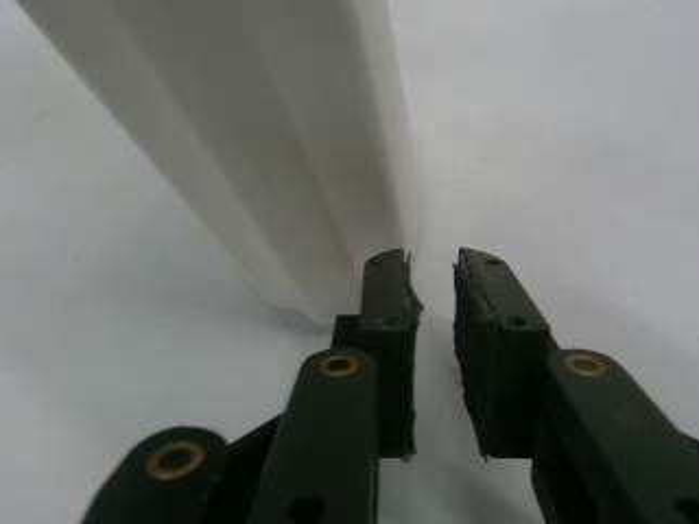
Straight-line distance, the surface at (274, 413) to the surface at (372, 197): six centimetres.
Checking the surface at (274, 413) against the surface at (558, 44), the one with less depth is the surface at (274, 413).
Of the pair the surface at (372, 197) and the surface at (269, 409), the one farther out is the surface at (269, 409).
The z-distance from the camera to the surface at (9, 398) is fourteen centimetres.
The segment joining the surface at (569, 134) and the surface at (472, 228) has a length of five centimetres.
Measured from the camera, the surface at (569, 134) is fourteen centimetres away.
